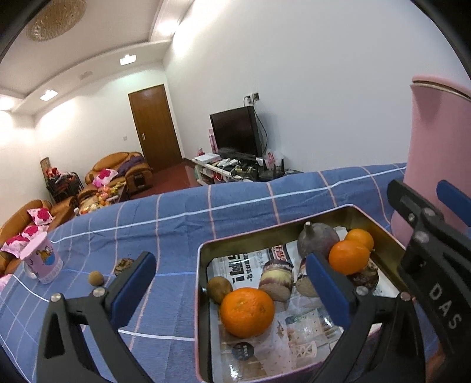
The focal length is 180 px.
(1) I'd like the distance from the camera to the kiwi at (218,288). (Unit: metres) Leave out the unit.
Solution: 0.16
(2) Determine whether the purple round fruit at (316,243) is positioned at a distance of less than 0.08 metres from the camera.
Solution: no
